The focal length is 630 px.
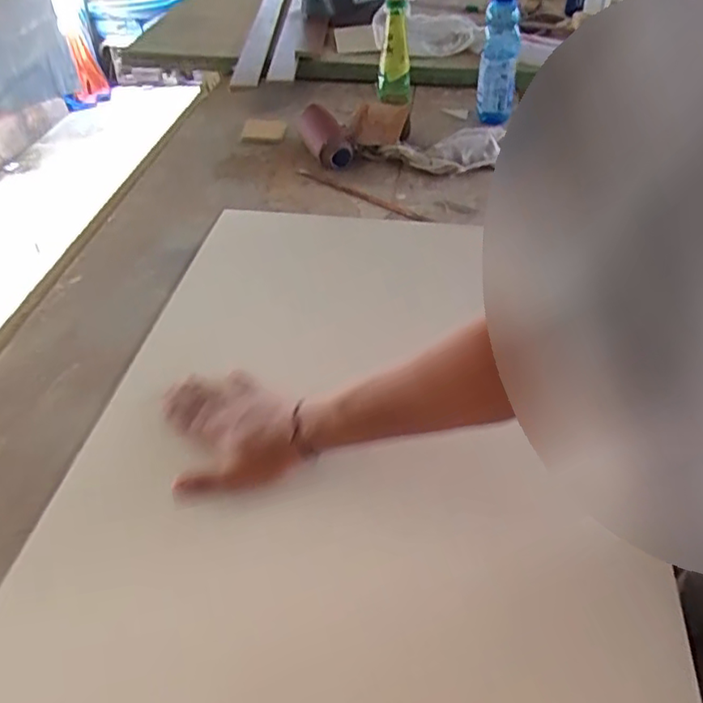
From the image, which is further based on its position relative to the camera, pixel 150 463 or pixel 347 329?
pixel 347 329

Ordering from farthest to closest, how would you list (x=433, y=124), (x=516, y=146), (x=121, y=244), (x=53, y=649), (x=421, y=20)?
(x=421, y=20) → (x=433, y=124) → (x=516, y=146) → (x=121, y=244) → (x=53, y=649)

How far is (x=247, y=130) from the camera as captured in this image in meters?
1.064

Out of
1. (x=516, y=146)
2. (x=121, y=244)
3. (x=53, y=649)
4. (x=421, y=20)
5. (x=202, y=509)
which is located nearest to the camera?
(x=53, y=649)

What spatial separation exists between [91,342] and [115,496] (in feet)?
0.757

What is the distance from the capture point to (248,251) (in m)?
0.816

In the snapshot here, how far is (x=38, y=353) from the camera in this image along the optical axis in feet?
2.213

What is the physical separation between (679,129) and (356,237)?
115.3 cm

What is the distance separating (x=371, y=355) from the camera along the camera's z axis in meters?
0.868

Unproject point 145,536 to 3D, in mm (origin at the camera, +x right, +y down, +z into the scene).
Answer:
(-177, 159, 540)

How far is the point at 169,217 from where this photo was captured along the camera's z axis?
0.867 m

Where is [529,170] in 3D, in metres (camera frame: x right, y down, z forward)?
(0.299, -0.304, 1.056)

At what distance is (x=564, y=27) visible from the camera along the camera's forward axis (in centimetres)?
139.3

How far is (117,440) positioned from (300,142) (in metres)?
0.631

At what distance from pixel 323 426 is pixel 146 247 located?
41.5 cm

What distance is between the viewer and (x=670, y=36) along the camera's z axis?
1.549 m

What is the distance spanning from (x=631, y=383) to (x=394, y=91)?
854 millimetres

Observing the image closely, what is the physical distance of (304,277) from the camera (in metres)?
0.829

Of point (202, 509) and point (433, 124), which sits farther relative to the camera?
point (433, 124)

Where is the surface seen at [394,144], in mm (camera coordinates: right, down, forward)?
(68, -330, 1003)

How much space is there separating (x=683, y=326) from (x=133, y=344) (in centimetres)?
126.1

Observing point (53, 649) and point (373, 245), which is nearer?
point (53, 649)

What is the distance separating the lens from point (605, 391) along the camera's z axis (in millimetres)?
1433
